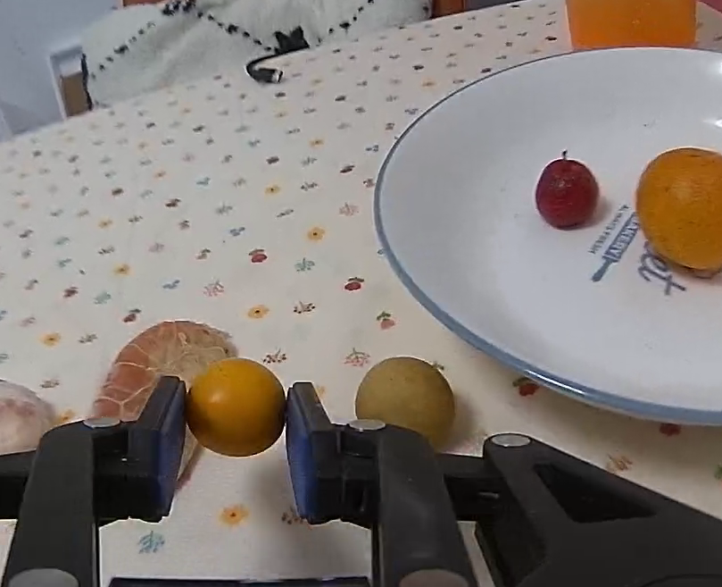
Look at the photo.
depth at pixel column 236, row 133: 36.3 cm
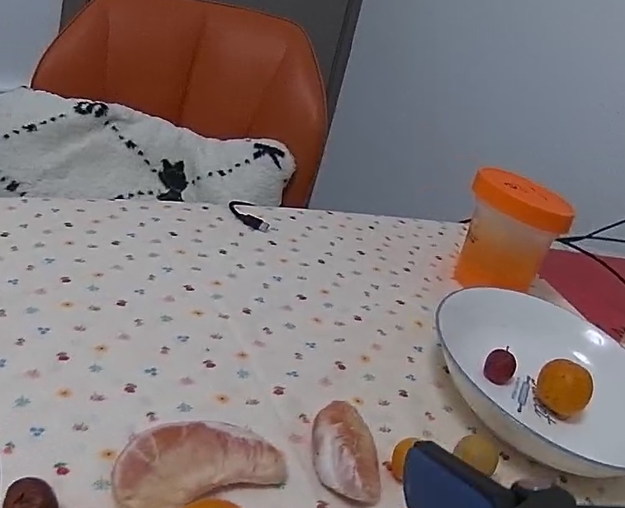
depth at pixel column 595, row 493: 34.8 cm
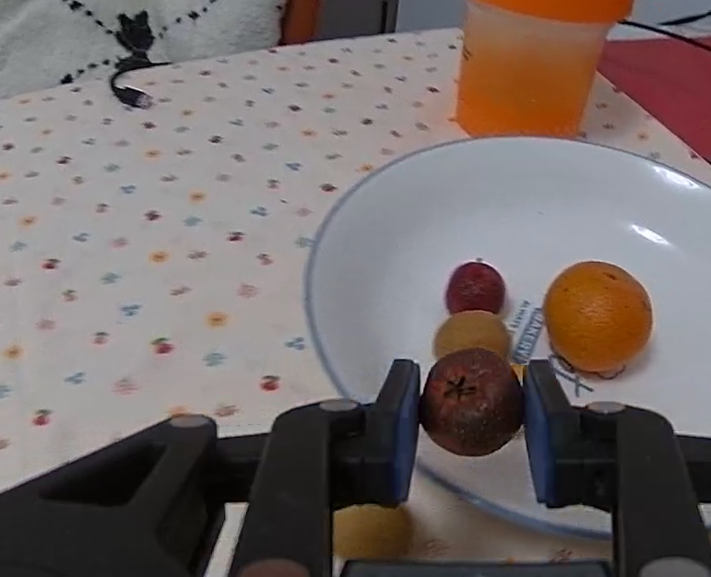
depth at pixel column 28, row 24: 64.9 cm
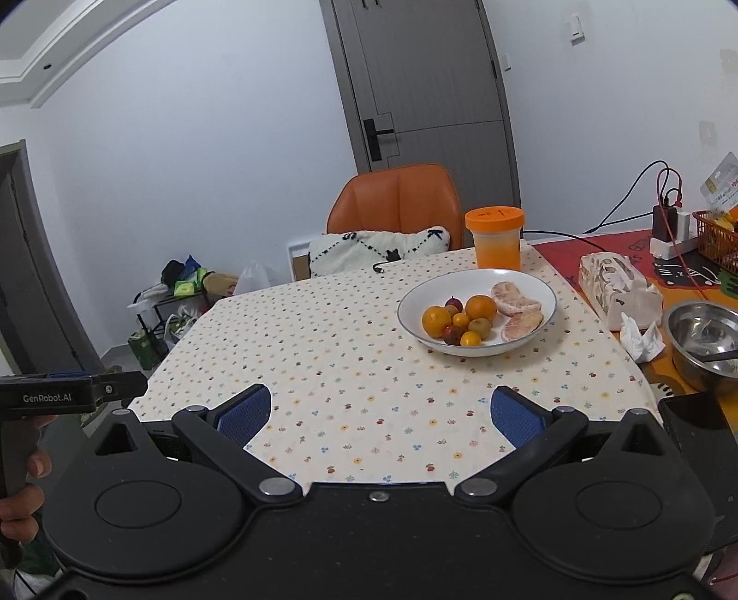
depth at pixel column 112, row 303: 204.3 cm
